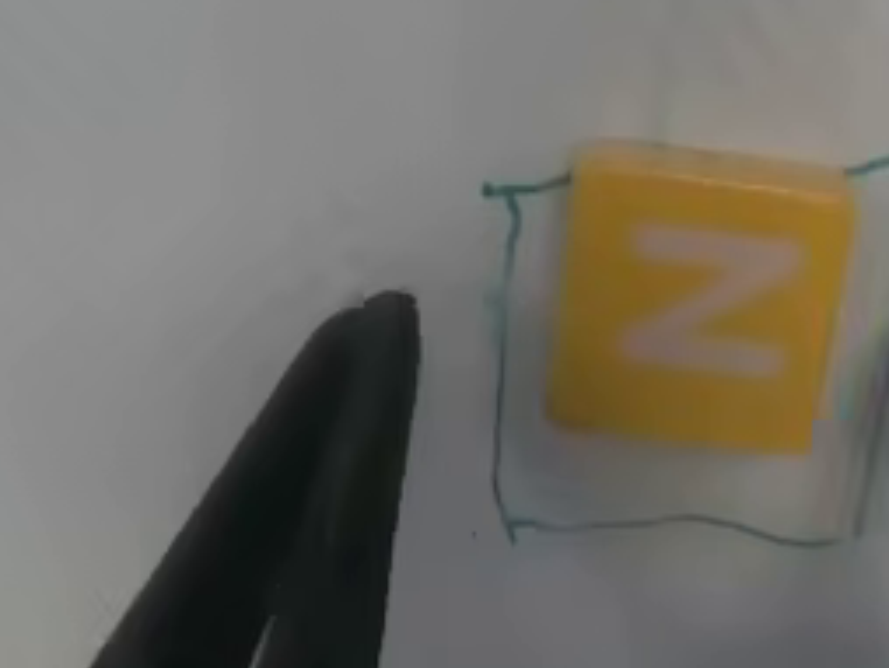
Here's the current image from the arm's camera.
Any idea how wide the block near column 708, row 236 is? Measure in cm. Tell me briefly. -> Width-wise, the block near column 708, row 236 comes in at 3.1 cm.
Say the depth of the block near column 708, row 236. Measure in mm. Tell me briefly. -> The camera is separated from the block near column 708, row 236 by 126 mm.
